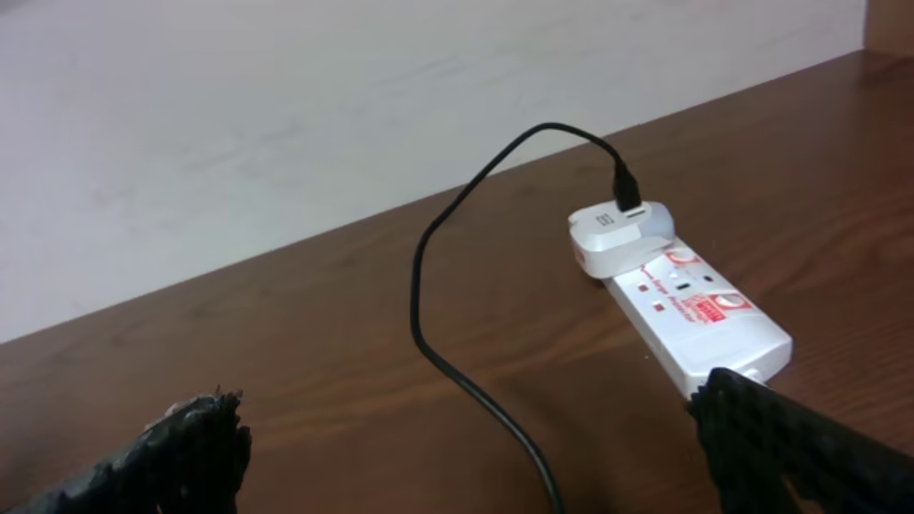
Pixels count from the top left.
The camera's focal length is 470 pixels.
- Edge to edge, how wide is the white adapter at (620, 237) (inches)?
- about 2.7 inches
